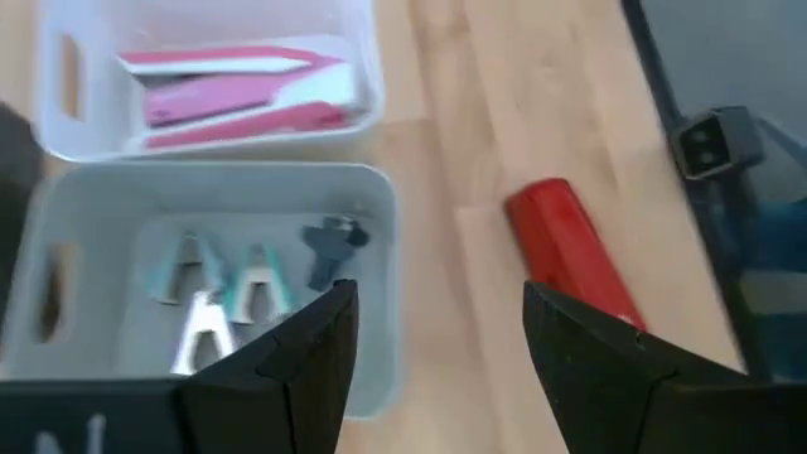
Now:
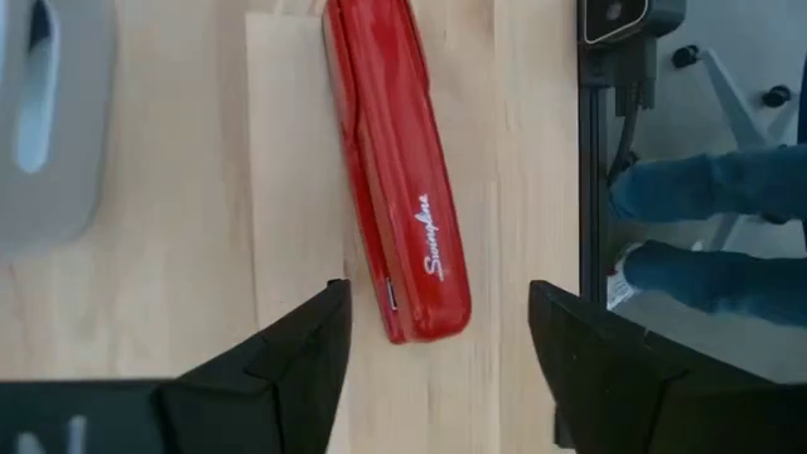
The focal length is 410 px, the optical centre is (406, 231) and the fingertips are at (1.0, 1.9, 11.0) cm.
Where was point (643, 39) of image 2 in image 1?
[738, 172]
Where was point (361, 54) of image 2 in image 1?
[555, 231]
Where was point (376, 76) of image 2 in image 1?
[568, 244]
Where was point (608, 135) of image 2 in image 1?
[727, 238]
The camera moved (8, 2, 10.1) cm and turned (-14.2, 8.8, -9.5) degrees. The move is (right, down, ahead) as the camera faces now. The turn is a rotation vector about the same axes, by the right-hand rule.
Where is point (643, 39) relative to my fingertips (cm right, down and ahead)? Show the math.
Same point in image 1: (738, 172)
Lens distortion: small
With the camera's turn undone = (738, 172) rotated by (14.2, -8.8, 9.5) degrees = (670, 124)
Disparity in y = 124 - 39 = 85 px
Pixels from centre = 124 - 231 = -107 px
Depth = (focal length · move down - pixels from centre · move ahead) / disparity = (410 · 2 - (-107) · 10.1) / 85 = (820 - (-1080.7)) / 85 = 1900.7 / 85 = 22.4 cm
Right of the camera ≈ 13.1 cm
Down from the camera ≈ -10.6 cm
Offset = (right, down, depth) - fingertips = (13.1, -10.6, 22.4) - (1.0, 1.9, 11.0) = (12.1, -12.5, 11.4) cm
Is that point where the fingertips would close? no
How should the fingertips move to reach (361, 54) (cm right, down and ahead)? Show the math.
Same point in image 1: (555, 231)
Lens distortion: small
With the camera's turn undone = (555, 231) rotated by (14.2, -8.8, 9.5) degrees = (496, 149)
Disparity in x = 496 - 361 = 135 px
Pixels from centre = 496 - 406 = 90 px
Depth = (focal length · move right - pixels from centre · move ahead) / disparity = (410 · 8 - 90 · 10.1) / 135 = (3280 - 909) / 135 = 2371 / 135 = 17.6 cm
Right of the camera = (x - centre x) · depth / focal length = (361 - 406) · 17.6 / 410 = -1.9 cm
Down from the camera = (y - centre y) · depth / focal length = (54 - 231) · 17.6 / 410 = -7.6 cm
Offset = (right, down, depth) - fingertips = (-1.9, -7.6, 17.6) - (1.0, 1.9, 11.0) = (-2.9, -9.5, 6.6) cm
Is that point where the fingertips would close? no
